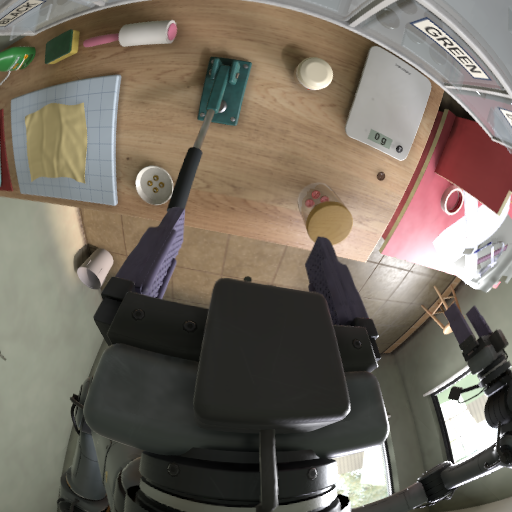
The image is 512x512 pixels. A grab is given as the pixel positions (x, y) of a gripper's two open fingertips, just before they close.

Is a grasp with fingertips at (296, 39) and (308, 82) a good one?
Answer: No

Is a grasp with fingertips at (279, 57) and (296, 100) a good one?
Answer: No

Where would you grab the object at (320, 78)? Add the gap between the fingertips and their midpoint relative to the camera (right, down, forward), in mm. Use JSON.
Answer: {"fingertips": [[298, 57], [324, 92]], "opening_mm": 82, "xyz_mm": [99, -322, 292]}

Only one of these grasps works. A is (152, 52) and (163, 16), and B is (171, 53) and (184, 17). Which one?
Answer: A

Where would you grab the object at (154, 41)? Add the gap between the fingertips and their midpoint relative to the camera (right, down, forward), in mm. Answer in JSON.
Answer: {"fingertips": [[145, 49], [153, 19]], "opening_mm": 70, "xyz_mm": [-203, -421, 232]}

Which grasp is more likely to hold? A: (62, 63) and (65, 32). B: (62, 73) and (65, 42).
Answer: A

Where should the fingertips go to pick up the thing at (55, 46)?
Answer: [[71, 59], [75, 27]]

